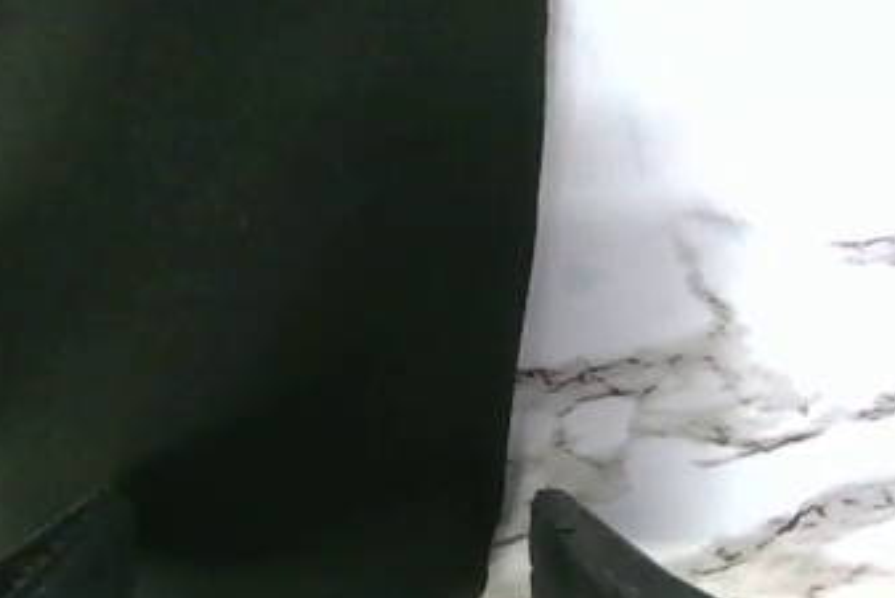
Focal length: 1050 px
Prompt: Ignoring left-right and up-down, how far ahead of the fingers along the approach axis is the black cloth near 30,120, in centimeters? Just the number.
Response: 2.5

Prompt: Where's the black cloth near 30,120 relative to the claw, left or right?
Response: left

